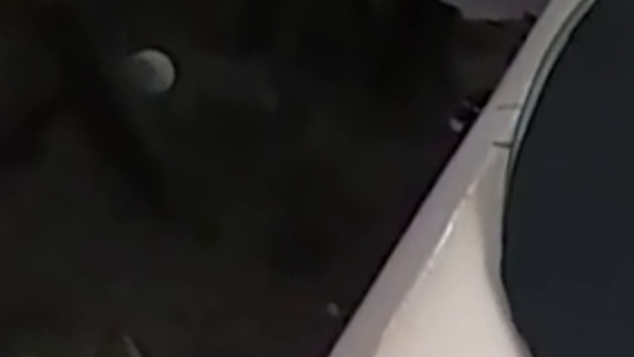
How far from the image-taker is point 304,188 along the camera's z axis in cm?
133.2

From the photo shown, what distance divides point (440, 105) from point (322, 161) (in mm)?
131

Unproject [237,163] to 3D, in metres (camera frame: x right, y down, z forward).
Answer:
(-0.079, -0.015, 1.340)

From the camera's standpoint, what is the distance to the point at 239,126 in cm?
135.6

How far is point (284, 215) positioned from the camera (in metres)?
1.320

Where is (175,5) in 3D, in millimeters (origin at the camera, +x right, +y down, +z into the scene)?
(-145, -178, 1372)

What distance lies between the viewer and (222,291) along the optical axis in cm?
116.8

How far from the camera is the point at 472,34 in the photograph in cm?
126.2

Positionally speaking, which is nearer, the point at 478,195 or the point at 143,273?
the point at 478,195

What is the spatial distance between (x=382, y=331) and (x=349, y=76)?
96.2cm

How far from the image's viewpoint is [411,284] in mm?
408

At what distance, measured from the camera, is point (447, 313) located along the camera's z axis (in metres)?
0.400

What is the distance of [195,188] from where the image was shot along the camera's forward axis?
1.325 m

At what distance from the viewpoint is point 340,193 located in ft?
4.371

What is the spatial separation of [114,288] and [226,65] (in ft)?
1.026

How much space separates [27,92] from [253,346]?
0.945ft

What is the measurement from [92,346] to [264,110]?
0.329 metres

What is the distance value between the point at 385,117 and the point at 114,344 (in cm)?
37.2

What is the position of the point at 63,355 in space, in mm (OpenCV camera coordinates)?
(-210, 147, 1137)

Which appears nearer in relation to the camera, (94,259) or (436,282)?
(436,282)
